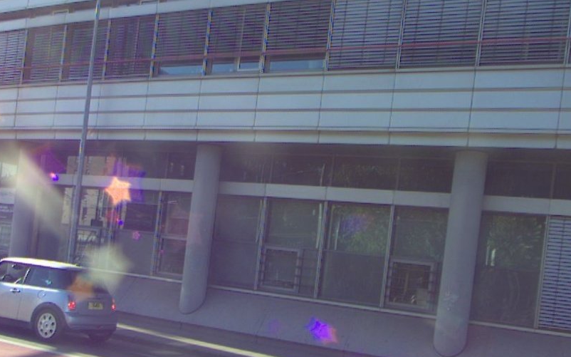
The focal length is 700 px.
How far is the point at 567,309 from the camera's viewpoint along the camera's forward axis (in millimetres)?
14115

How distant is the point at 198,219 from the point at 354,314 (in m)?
4.23

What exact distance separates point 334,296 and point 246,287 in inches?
85.3

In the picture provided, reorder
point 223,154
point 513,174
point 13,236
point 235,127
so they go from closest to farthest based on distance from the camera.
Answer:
point 513,174 → point 235,127 → point 223,154 → point 13,236

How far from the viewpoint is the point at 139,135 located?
17.2 metres

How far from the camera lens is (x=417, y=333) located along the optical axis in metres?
14.6

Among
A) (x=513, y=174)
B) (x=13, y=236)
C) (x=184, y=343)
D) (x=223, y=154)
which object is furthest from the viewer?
(x=13, y=236)

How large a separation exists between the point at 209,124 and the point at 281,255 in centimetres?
342

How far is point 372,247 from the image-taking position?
16027 millimetres

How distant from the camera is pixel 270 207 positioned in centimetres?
1701

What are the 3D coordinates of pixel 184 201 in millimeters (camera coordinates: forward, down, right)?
(18166, 547, -2624)

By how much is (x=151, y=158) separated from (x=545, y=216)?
955 cm

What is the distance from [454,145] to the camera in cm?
1430

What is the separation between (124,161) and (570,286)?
1114cm

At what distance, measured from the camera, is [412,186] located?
15693mm

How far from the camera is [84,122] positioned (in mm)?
17370

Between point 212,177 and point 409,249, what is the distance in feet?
15.8

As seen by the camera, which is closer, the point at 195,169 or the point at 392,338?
the point at 392,338

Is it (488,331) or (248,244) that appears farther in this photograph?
(248,244)

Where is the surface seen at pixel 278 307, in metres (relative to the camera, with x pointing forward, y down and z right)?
(16.00, 2.82, -0.15)

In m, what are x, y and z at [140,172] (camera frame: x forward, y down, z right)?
(18.62, -0.18, -3.88)

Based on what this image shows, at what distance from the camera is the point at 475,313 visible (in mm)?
14839

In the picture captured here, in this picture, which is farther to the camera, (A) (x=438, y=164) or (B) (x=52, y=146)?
(B) (x=52, y=146)
